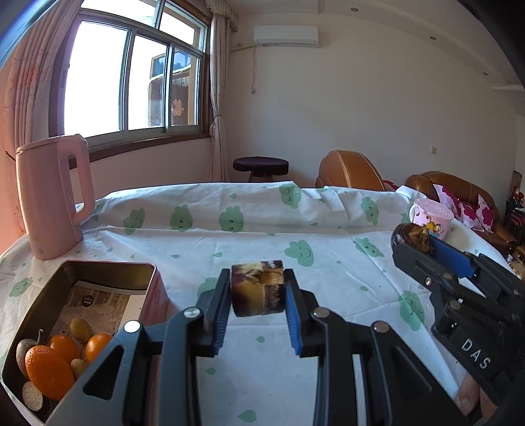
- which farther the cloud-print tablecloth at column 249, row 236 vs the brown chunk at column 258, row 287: cloud-print tablecloth
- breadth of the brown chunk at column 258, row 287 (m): 0.03
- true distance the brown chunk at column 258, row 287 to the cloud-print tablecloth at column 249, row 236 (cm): 23
